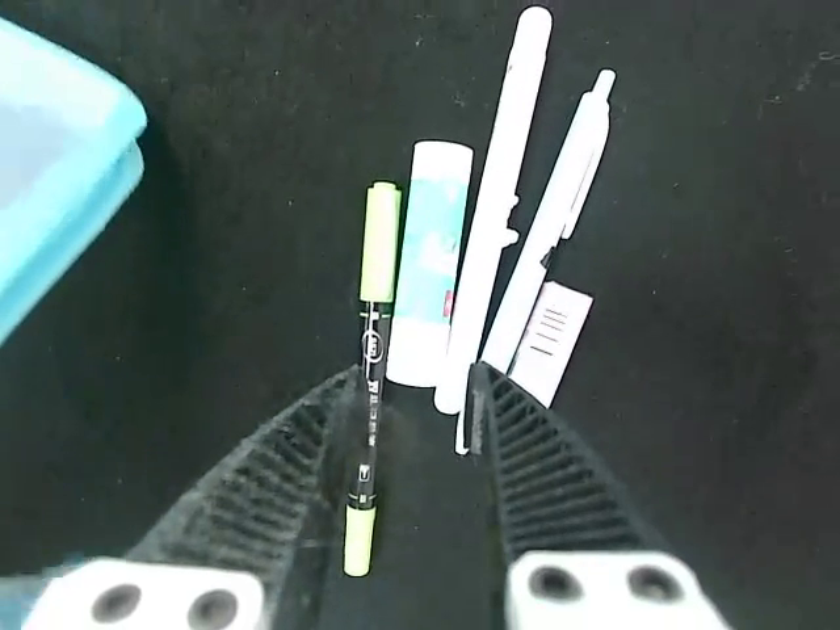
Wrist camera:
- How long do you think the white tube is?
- 8.3 cm
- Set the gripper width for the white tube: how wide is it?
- 2.0 cm
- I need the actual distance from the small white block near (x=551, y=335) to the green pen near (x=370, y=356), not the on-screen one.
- 6.7 cm
